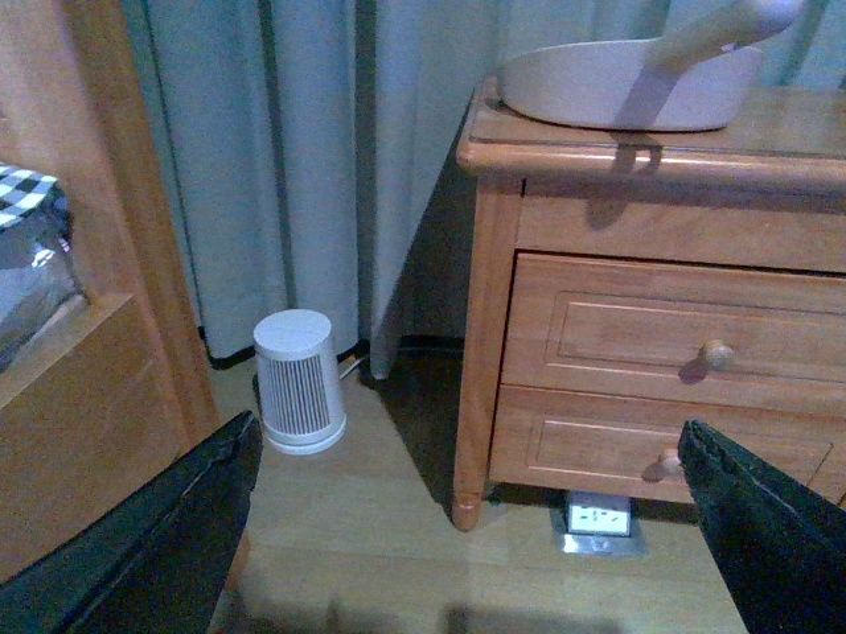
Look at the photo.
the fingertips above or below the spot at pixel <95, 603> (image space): above
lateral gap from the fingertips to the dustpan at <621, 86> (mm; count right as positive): +144
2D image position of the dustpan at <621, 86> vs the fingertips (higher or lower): higher
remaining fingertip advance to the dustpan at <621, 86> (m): 0.360
